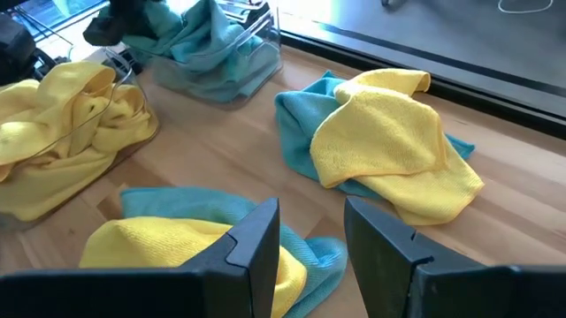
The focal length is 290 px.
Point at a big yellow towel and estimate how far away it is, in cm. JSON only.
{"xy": [73, 117], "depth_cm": 36.0}
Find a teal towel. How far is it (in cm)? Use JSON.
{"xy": [199, 203], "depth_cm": 31.9}
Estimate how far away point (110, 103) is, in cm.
36.8
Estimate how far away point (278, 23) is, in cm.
48.0
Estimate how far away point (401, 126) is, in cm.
30.4
